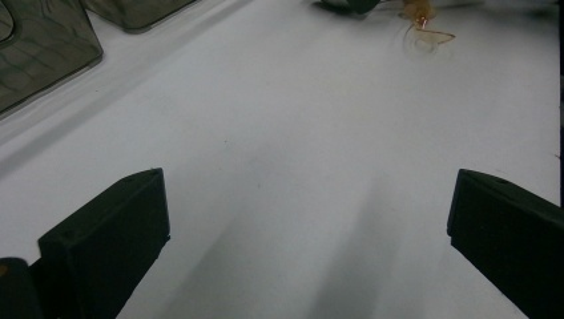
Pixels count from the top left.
Need depth of the spot at pixel (370, 144) from the camera. A rough figure will do.
16 centimeters

Give the depth of the spot at pixel (562, 114) relative to the camera. A rough figure will do.
19 centimeters

How far does the camera sit from the spot at pixel (41, 194)? A rough figure will do.
12 centimeters

I'm wondering how far the spot at pixel (432, 150) is from the spot at pixel (562, 114). A rough figure will do.
11 centimeters

How long would a straight line from the spot at pixel (337, 193) to the spot at pixel (370, 144) be? A rough figure will do.
4 centimeters

